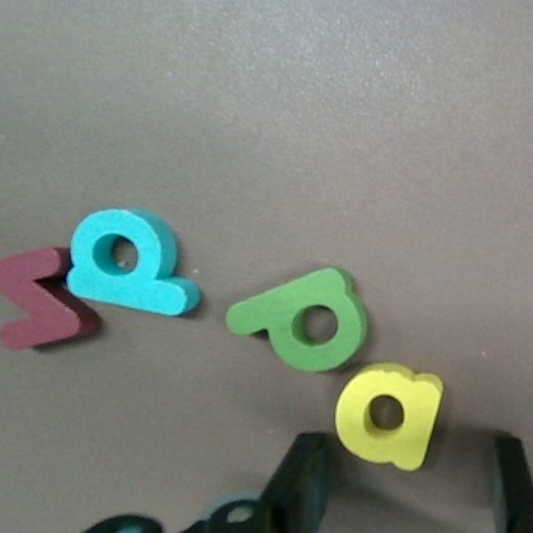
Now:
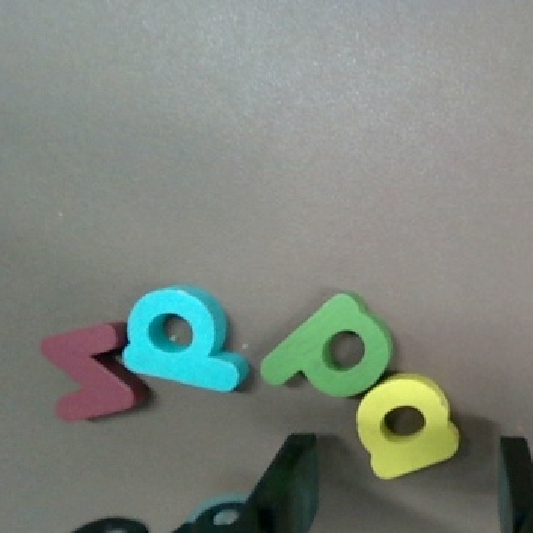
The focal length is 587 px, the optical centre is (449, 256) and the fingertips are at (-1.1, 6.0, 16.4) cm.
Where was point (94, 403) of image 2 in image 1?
[39, 330]
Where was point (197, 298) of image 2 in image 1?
[143, 218]
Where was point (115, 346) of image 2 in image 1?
[59, 270]
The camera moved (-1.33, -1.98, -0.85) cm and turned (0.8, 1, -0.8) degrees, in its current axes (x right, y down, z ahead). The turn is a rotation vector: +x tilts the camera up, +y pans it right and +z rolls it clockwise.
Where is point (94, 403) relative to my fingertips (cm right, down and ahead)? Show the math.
Same point in image 1: (39, 330)
Lens distortion: small
With the camera's turn undone = (39, 330) rotated by (-0.8, -1, 0.8) degrees = (22, 333)
Shift in x = 22 - 94 = -72 px
Pixels from centre = 22 - 449 = -427 px
Depth = (focal length * move right - pixels from centre * move ahead) / shift = (587 * (-1.33) - (-427) * (-0.85)) / (-72) = (-780.71 - 362.95) / (-72) = -1143.66 / (-72) = 15.9 cm
Right of the camera ≈ -9.8 cm
Down from the camera ≈ 4.0 cm
Offset = (right, down, depth) - fingertips = (-9.8, 4.0, 15.9) - (-1.1, 6.0, 16.4) = (-8.7, -2.0, -0.5) cm
Would closing now pinch that exact spot? no
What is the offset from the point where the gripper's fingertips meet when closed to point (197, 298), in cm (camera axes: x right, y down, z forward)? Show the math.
Same point in image 1: (143, 218)
Lens distortion: small
With the camera's turn undone = (143, 218) rotated by (-0.8, -1, 0.8) degrees = (131, 222)
Shift in y = 222 - 298 = -76 px
Pixels from centre = 222 - 256 = -34 px
Depth = (focal length * move down - pixels from centre * move ahead) / shift = (587 * (-1.98) - (-34) * (-0.85)) / (-76) = (-1162.26 - 28.9) / (-76) = -1191.16 / (-76) = 15.7 cm
Right of the camera = (x - centre x) * depth / focal length = (197 - 449) * 15.7 / 587 = -6.7 cm
Down from the camera = (y - centre y) * depth / focal length = (298 - 256) * 15.7 / 587 = 1.1 cm
Offset = (right, down, depth) - fingertips = (-6.7, 1.1, 15.7) - (-1.1, 6.0, 16.4) = (-5.6, -4.9, -0.7) cm
Would closing now pinch that exact spot? no
